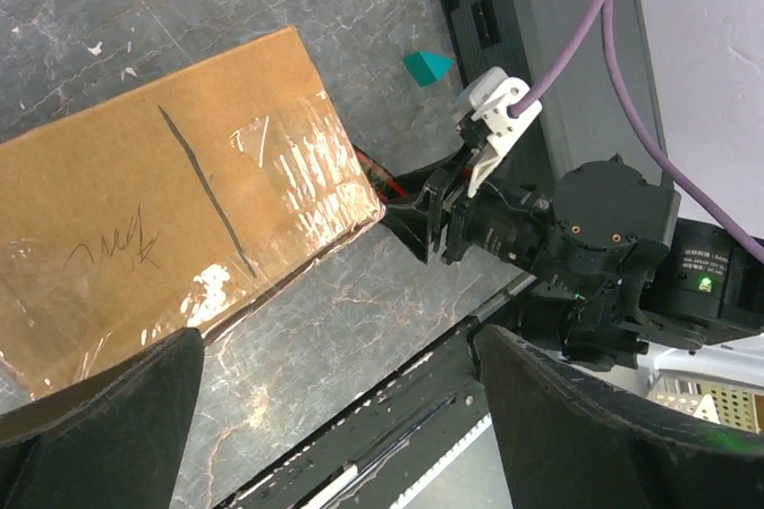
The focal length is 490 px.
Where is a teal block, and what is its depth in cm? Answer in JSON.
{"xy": [429, 66], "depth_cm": 47.9}
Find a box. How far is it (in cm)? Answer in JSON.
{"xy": [122, 228], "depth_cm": 20.6}
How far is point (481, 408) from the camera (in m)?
0.567
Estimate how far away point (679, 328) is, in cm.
31.7
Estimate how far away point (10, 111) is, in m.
0.314
